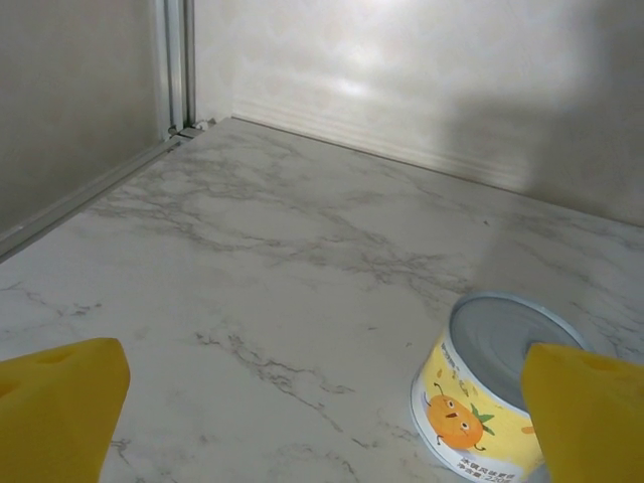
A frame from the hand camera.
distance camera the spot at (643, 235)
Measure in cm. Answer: 43.6 cm
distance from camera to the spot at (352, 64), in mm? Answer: 446 mm
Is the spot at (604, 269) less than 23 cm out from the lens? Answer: no
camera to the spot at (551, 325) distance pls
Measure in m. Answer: 0.200 m
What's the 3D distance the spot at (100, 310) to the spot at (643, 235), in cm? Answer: 53.5 cm
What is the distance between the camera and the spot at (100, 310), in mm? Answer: 237 mm
